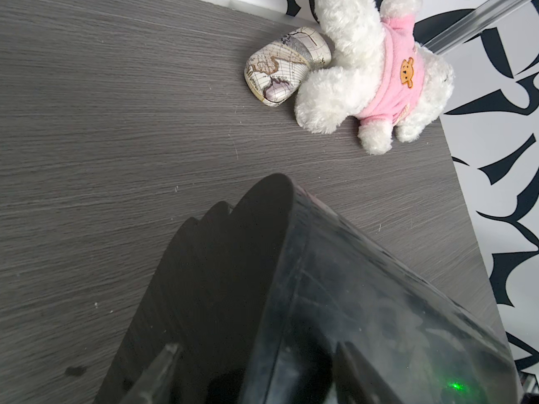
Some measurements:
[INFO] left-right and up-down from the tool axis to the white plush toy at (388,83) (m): 0.190 right, 0.051 up
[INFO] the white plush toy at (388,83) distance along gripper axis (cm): 35.9
